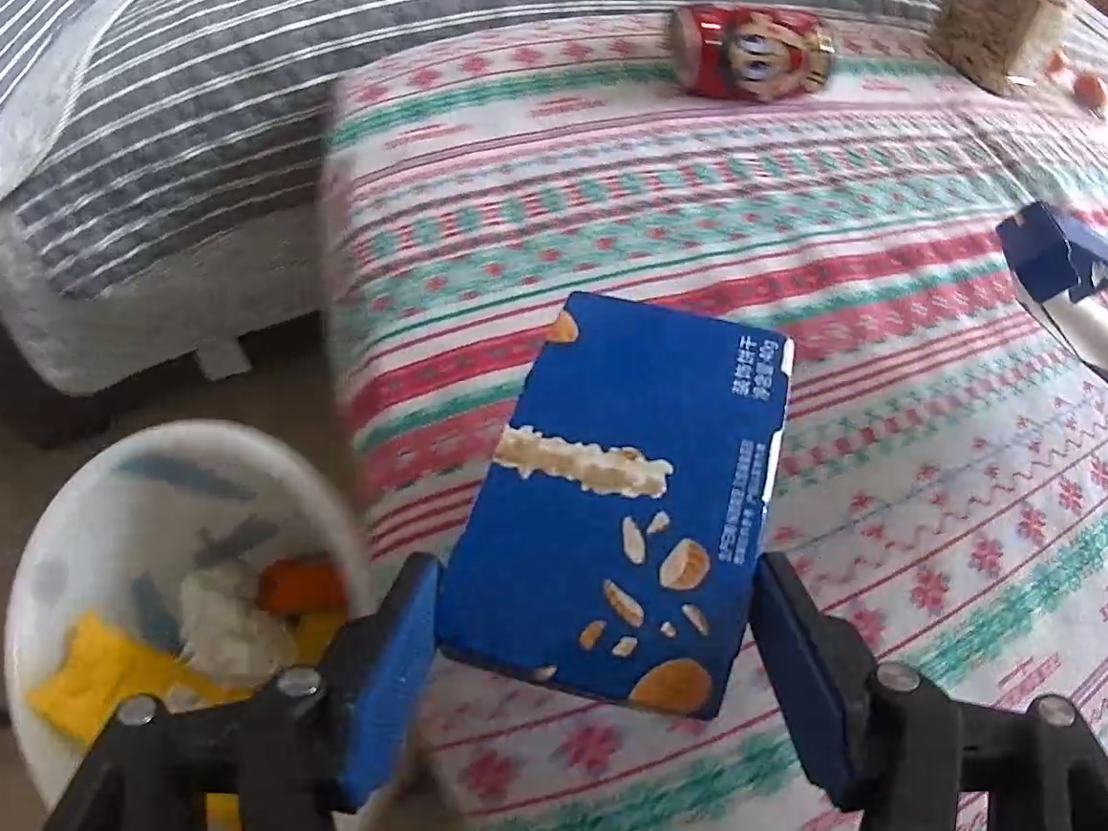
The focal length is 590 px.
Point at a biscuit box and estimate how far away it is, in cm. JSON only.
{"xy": [607, 555], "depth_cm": 11.1}
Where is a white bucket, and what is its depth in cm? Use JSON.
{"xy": [177, 494], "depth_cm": 21.4}
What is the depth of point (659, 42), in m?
0.29
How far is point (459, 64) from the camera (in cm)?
26.9
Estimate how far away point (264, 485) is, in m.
0.20
